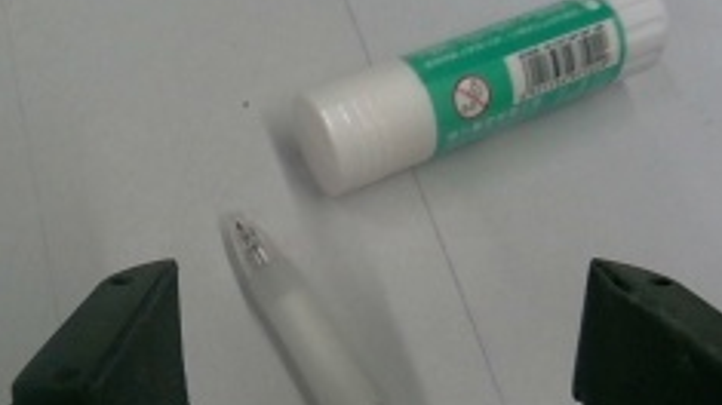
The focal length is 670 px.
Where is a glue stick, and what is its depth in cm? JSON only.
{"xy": [397, 115], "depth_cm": 15.0}
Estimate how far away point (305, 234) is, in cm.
16.4
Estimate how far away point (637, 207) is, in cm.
17.5
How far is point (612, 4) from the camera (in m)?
0.165
